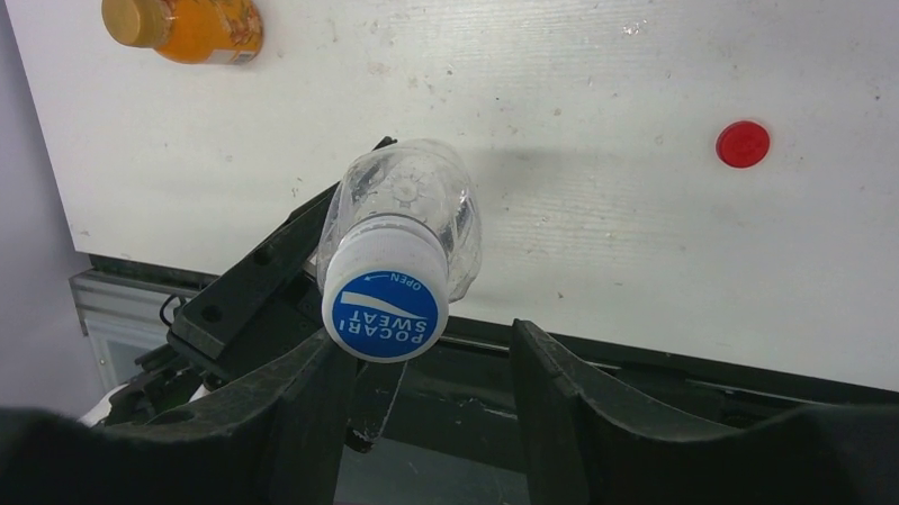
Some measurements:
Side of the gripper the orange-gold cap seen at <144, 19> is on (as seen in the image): left
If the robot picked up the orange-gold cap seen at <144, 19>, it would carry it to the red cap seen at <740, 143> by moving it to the right in the frame.
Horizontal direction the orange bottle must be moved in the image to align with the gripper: right.
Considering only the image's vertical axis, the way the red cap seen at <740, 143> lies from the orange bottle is down.
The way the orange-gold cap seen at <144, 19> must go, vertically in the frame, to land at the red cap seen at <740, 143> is down.
